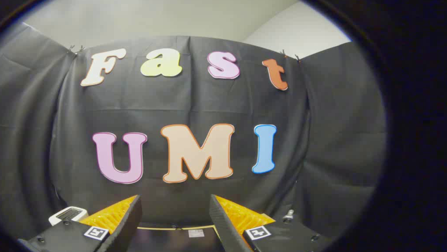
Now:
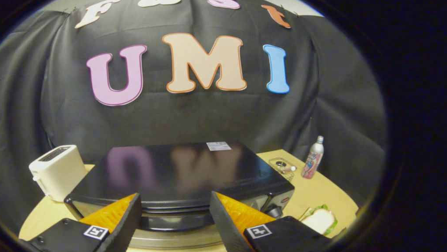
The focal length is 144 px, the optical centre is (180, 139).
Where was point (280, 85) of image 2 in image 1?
[265, 165]
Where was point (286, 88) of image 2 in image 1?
[271, 166]
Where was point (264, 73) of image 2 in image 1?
[251, 156]
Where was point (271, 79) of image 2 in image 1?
[257, 161]
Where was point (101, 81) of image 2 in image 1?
[107, 160]
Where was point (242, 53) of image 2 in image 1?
[233, 141]
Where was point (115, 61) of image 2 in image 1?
[119, 143]
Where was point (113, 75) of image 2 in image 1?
[117, 156]
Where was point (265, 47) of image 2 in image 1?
[256, 128]
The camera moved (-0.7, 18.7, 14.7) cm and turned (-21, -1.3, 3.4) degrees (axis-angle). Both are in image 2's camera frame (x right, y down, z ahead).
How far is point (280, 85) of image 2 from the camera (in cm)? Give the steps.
Match in image 1: (265, 165)
Lens distortion: too large to triangulate
Depth by eye ≈ 54.9 cm
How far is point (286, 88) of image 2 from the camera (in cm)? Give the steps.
Match in image 1: (271, 166)
Lens distortion: too large to triangulate
Depth by eye ≈ 55.6 cm
